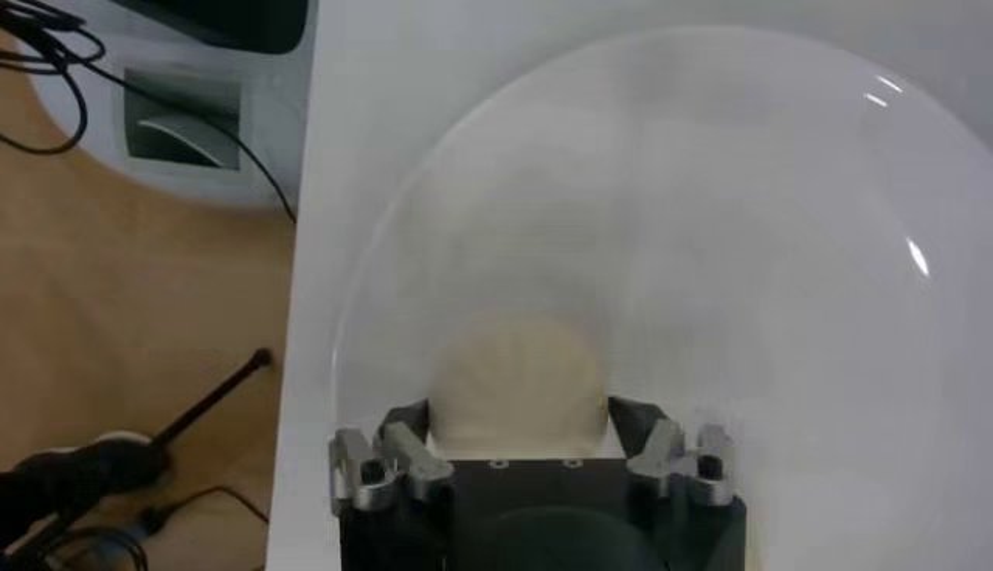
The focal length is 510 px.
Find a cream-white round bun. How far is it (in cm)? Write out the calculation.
Position in the image: (515, 380)
Opposite edges: (430, 390), (604, 386)
Size in pixels = sqrt((604 - 430)^2 + (390 - 386)^2) = 174 px
Real size: about 8.0 cm
Distance from the camera = focal length * real size / size in pixels = 510 * 8.0 / 174 = 23.4 cm
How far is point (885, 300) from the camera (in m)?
0.229
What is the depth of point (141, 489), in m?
1.007
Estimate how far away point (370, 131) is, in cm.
23.1
